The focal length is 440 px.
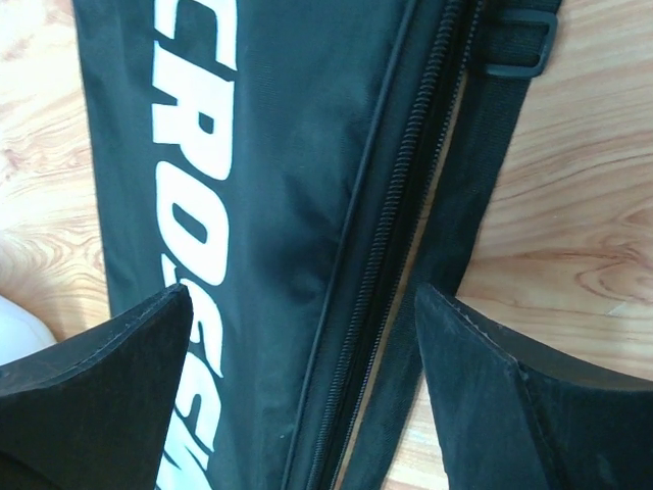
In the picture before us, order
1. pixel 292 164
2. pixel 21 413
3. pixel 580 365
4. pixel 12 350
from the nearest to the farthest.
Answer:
pixel 21 413, pixel 580 365, pixel 292 164, pixel 12 350

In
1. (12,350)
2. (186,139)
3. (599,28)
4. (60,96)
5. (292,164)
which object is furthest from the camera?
(12,350)

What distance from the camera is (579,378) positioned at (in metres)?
0.074

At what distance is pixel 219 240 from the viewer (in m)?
0.190

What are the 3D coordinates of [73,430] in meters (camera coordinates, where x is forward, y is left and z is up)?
(0.074, 0.044, -0.032)

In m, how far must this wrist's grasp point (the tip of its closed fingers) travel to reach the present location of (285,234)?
0.025

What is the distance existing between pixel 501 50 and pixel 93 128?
8.19 inches

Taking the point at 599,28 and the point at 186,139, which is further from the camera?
the point at 186,139

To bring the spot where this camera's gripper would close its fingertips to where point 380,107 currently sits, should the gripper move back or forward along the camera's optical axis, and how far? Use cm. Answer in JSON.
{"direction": "back", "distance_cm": 1.8}

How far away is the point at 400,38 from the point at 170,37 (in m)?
0.110

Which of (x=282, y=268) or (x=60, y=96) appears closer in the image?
(x=282, y=268)

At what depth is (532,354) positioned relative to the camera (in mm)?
88

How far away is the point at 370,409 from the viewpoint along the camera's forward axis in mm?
181

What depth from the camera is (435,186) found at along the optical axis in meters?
0.147

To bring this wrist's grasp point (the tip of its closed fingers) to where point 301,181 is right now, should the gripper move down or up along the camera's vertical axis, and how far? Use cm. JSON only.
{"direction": "up", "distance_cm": 4.0}

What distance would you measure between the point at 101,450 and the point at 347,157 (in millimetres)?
104

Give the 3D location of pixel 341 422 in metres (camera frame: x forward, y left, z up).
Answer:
(0.178, -0.006, -0.072)

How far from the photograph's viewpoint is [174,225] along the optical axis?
0.686 ft

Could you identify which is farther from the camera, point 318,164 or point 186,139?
point 186,139

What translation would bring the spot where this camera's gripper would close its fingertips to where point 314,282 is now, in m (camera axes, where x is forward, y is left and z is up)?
(0.012, -0.009, 0.004)

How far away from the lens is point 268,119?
0.156m

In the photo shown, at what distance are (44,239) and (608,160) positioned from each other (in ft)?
1.198

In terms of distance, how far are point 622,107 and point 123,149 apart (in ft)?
0.691

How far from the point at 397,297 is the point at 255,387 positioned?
0.076 m

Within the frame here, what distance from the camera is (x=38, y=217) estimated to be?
33.1cm

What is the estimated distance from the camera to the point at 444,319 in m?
0.118

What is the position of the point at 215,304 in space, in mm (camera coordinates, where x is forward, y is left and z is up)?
(201, 52, -28)
